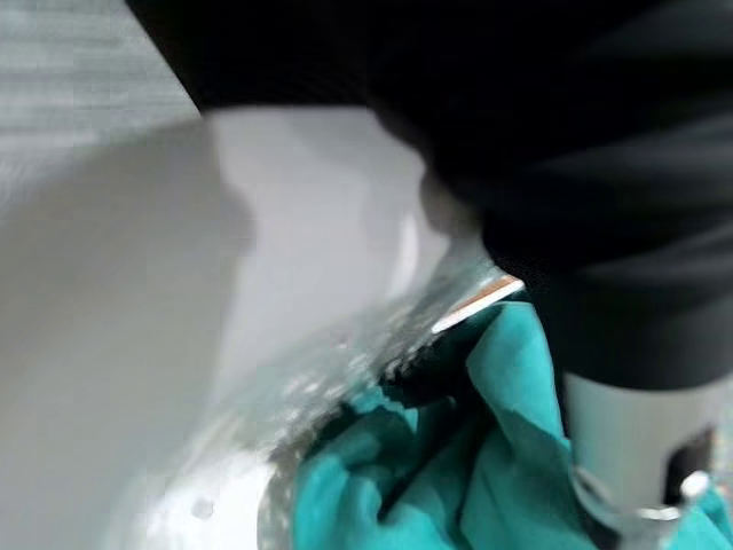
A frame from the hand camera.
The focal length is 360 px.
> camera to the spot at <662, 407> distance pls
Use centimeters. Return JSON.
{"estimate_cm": 5.9}
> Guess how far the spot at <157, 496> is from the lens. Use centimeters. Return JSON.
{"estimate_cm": 6.1}
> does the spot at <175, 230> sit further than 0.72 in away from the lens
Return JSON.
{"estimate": true}
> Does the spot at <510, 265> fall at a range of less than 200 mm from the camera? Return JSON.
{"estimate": true}
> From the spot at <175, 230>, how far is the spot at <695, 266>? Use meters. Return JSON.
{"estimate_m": 0.065}
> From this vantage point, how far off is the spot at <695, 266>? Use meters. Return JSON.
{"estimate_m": 0.048}
